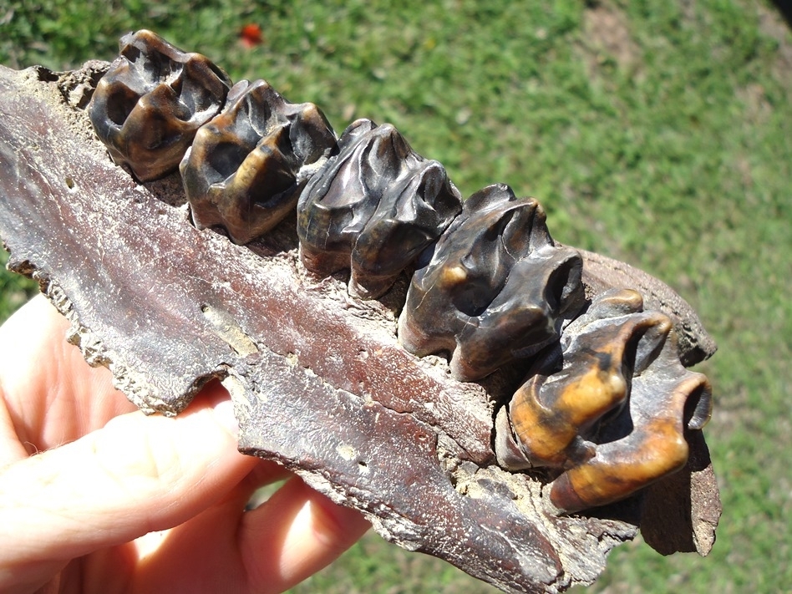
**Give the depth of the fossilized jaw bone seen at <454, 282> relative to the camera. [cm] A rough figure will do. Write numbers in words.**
fifteen centimetres

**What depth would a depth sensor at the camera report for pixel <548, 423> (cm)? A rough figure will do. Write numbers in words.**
fifteen centimetres

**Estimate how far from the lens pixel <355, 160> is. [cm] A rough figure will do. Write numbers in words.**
sixteen centimetres

